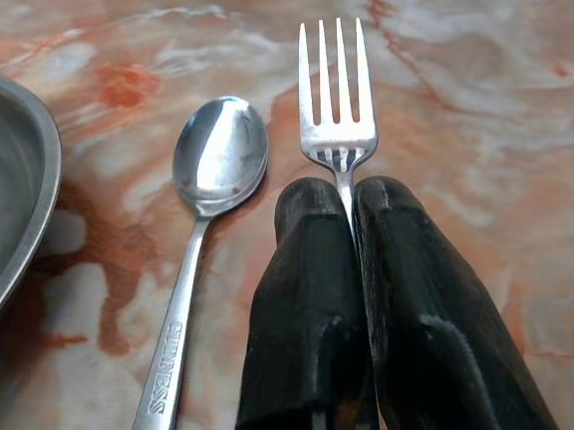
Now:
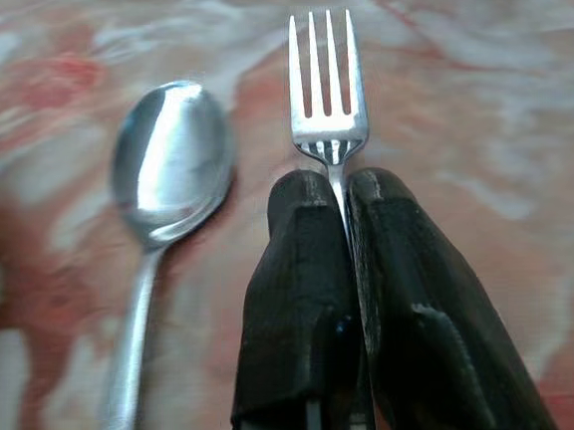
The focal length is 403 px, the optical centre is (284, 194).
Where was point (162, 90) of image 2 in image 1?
[218, 101]
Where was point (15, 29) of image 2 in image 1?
[93, 41]
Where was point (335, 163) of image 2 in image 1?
[343, 171]
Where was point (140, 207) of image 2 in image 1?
[197, 185]
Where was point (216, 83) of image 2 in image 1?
[257, 101]
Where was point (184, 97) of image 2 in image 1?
[235, 108]
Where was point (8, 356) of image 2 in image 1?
[93, 280]
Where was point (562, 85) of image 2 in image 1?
[532, 131]
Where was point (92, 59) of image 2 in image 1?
[156, 72]
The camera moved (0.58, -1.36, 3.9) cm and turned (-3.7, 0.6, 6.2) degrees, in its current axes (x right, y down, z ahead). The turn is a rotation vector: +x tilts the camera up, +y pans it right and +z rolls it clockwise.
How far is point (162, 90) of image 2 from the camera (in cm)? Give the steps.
Same point in image 1: (218, 101)
Lens distortion: small
With the camera's turn undone = (218, 101) rotated by (3.7, -0.6, -6.2) degrees = (201, 81)
Disparity in x = 201 - 162 = 39 px
Pixels from centre = 201 - 284 = -83 px
Depth = (focal length × move right - pixels from centre × move ahead) / disparity = (403 × 0.58 - (-83) × 3.9) / 39 = (233.74 - (-323.7)) / 39 = 557.44 / 39 = 14.3 cm
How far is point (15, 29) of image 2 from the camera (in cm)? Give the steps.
Same point in image 1: (93, 41)
Lens distortion: small
With the camera's turn undone = (93, 41) rotated by (3.7, -0.6, -6.2) degrees = (65, 32)
Disparity in x = 65 - 15 = 50 px
Pixels from centre = 65 - 284 = -219 px
Depth = (focal length × move right - pixels from centre × move ahead) / disparity = (403 × 0.58 - (-219) × 3.9) / 50 = (233.74 - (-854.1)) / 50 = 1087.84 / 50 = 21.8 cm
